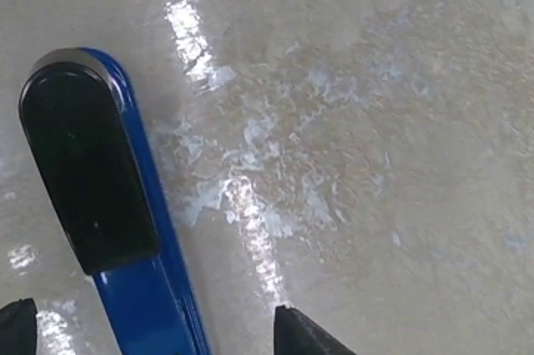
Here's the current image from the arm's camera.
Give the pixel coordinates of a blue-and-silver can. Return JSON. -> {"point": null}
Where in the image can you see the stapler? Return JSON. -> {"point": [148, 309]}
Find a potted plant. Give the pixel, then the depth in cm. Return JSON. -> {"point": null, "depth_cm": null}
